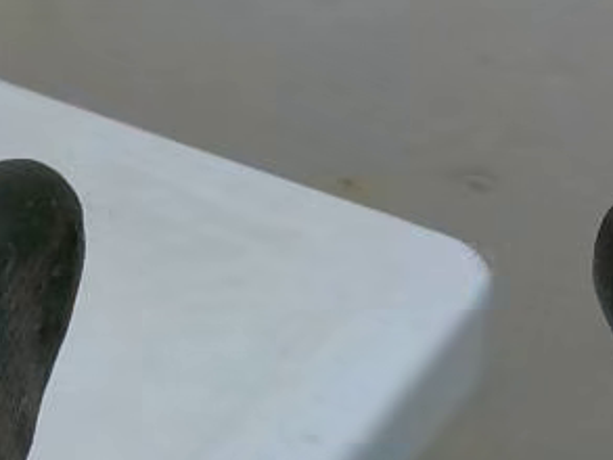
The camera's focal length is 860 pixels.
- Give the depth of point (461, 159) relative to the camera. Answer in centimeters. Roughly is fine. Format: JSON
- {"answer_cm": 45}
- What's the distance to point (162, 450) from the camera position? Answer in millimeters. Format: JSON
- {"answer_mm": 217}
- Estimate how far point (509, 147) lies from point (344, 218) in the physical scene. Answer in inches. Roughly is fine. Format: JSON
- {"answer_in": 6}
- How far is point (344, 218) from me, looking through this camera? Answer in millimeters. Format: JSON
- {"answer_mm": 324}
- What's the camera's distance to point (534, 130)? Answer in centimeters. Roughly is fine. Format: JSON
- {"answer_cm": 43}
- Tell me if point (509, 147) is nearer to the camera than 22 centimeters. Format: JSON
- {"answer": false}
